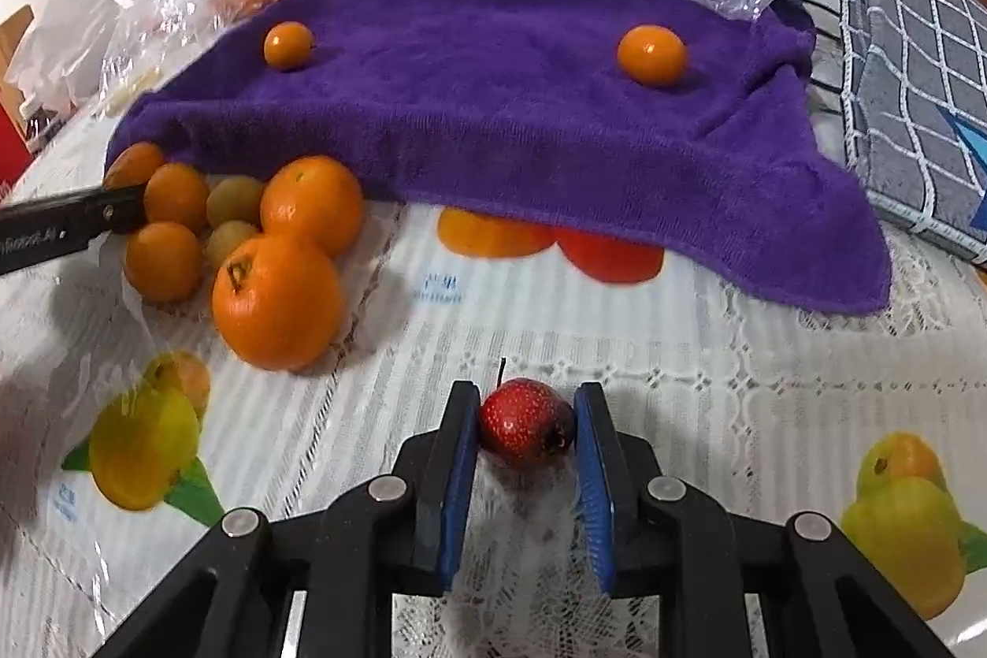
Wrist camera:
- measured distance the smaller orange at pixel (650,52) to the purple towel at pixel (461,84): 9.6cm
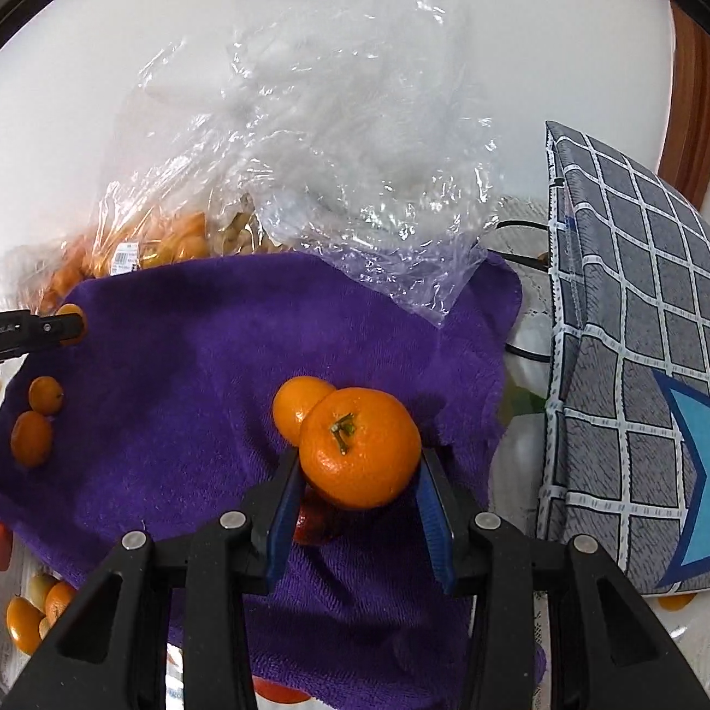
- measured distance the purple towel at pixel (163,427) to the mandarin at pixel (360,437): 13.0cm
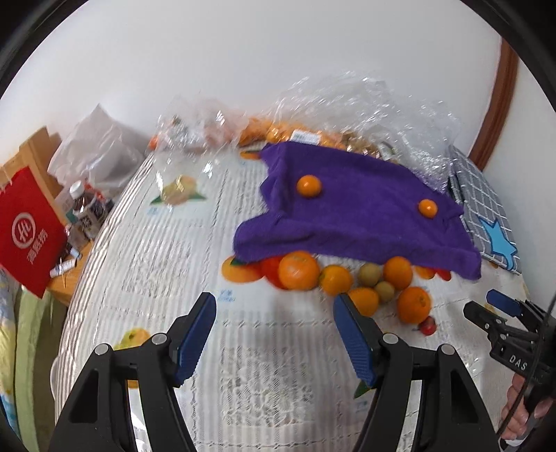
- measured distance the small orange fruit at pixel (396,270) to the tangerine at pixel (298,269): 11.4cm
